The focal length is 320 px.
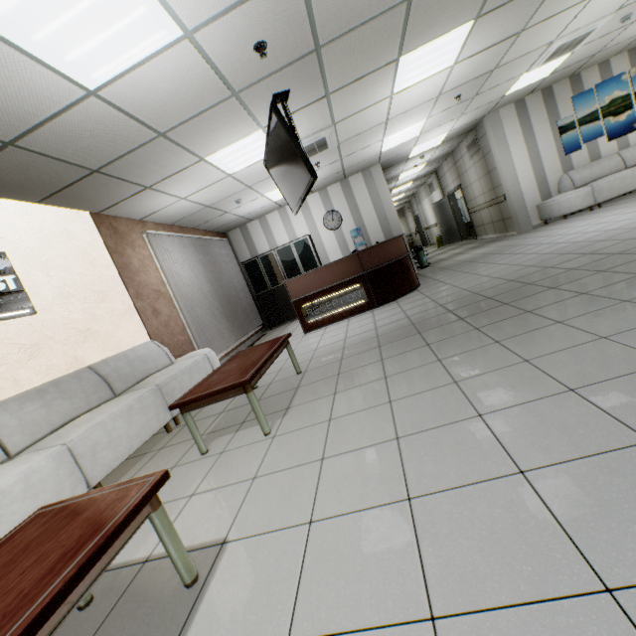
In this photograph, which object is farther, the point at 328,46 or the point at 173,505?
the point at 328,46

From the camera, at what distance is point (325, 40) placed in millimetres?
3277

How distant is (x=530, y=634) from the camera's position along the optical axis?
2.86 ft

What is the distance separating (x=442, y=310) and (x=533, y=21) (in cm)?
439

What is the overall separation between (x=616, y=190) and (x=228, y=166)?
8963 millimetres

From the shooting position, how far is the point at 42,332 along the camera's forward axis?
144 inches

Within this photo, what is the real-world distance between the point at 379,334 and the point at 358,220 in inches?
229

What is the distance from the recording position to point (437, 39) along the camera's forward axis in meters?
4.07

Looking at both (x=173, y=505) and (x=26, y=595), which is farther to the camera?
(x=173, y=505)

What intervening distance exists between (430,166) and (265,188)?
8335 mm

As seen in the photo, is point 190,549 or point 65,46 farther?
point 65,46

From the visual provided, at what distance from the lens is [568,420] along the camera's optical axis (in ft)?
5.12

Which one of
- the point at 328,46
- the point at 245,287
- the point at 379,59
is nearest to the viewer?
the point at 328,46

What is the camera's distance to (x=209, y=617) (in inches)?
50.8

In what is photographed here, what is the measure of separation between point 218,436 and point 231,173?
452cm

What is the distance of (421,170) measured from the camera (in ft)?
41.5

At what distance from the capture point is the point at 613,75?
7906mm

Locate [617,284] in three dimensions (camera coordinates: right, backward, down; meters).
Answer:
(2.75, -2.92, -0.31)

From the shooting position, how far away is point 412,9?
3340mm

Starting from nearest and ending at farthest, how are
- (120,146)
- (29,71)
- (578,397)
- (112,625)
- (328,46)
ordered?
(112,625) → (578,397) → (29,71) → (328,46) → (120,146)

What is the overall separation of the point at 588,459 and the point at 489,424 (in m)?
0.47

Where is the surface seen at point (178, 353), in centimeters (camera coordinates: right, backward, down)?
(-255, -580, 64)

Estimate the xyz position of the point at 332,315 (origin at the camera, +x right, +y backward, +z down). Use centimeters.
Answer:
(30, -657, -5)
